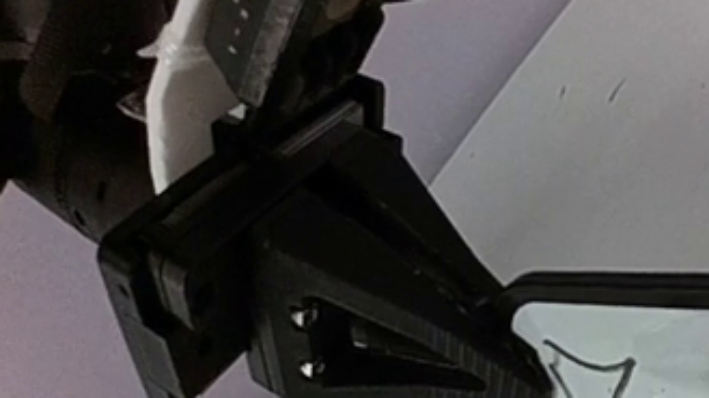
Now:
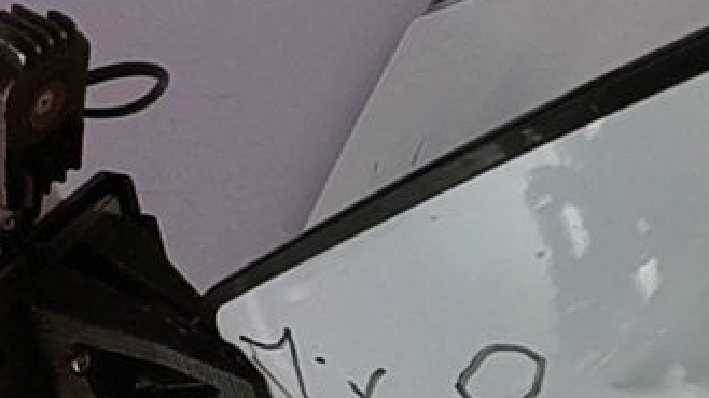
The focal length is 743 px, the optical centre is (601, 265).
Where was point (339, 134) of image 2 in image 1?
[518, 45]
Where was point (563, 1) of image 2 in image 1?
out of view
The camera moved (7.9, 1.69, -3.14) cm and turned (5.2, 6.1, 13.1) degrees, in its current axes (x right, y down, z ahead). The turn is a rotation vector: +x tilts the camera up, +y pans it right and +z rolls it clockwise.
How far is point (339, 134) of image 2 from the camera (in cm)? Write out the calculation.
Match in image 1: (518, 45)
Lens distortion: too large to triangulate
Depth by eye ~ 73.5 cm
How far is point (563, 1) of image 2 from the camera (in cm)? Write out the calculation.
Match in image 1: out of view, so can't triangulate
Depth by eye ~ 57.3 cm
